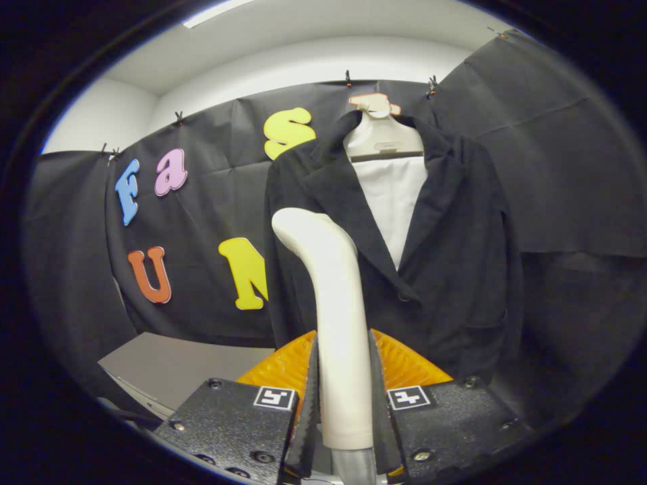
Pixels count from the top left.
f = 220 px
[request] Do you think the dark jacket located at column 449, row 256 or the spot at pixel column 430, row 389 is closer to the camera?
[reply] The spot at pixel column 430, row 389 is the nearer one.
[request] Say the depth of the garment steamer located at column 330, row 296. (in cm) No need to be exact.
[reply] The garment steamer located at column 330, row 296 sits about 13 cm away.
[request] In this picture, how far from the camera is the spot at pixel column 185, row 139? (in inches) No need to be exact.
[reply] It's roughly 28 in from the lens.
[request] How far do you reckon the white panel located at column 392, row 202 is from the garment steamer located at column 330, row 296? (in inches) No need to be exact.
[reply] I get 9 in.
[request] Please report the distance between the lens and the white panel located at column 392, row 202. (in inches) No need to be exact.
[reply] It's 12 in away.
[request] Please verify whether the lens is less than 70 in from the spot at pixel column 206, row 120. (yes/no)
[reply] Yes
